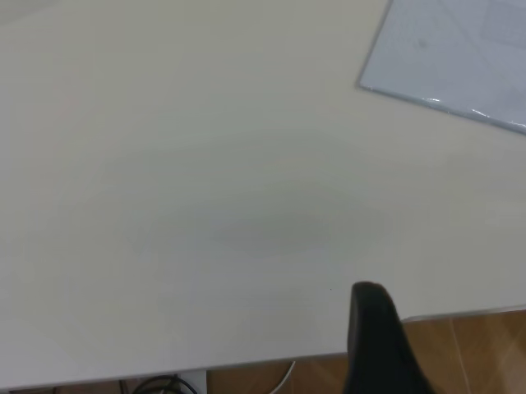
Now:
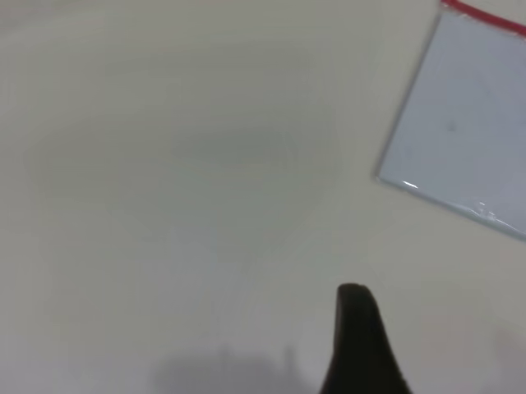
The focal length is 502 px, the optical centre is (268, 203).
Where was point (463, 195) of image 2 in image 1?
[430, 92]
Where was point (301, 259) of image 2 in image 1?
[293, 152]
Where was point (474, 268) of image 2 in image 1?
[445, 147]
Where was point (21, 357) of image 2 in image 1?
[61, 241]
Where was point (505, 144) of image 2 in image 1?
[463, 51]
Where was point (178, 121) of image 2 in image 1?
[183, 57]
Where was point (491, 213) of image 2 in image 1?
[455, 104]
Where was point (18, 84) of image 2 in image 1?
[51, 42]
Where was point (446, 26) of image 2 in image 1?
out of view
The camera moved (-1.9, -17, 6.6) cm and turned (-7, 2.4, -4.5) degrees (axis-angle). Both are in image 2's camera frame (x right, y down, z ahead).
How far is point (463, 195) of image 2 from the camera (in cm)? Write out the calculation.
In image 1: (430, 92)
Lens distortion: small
With the camera's turn undone = (430, 92) rotated by (7, -2.4, 4.5) degrees = (423, 40)
Parallax in y = 40 - 195 = -155 px
Pixels from centre = 40 - 203 = -163 px
Depth = (focal length × move down - pixels from centre × move ahead) / parallax = (502 × (-17) - (-163) × 6.6) / (-155) = (-8534 - (-1075.8)) / (-155) = -7458.2 / (-155) = 48.1 cm
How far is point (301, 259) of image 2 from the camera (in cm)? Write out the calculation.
In image 1: (293, 152)
Lens distortion: small
With the camera's turn undone = (293, 152) rotated by (7, -2.4, 4.5) degrees = (279, 90)
Parallax in y = 90 - 259 = -169 px
Pixels from centre = 90 - 203 = -113 px
Depth = (focal length × move down - pixels from centre × move ahead) / parallax = (502 × (-17) - (-113) × 6.6) / (-169) = (-8534 - (-745.8)) / (-169) = -7788.2 / (-169) = 46.1 cm
